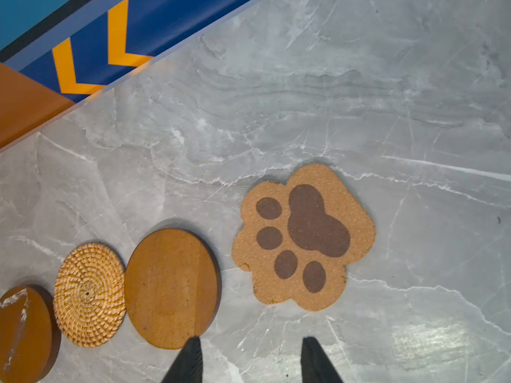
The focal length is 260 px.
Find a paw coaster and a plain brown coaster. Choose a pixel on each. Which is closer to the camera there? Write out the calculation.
Paw coaster: at (307, 232), depth ≈ 23.2 cm
Plain brown coaster: at (173, 276), depth ≈ 26.1 cm
Compare the depths: 23.2 < 26.1
Closer: paw coaster
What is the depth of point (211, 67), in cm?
29.2
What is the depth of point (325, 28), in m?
0.257
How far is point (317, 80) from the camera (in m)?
0.253
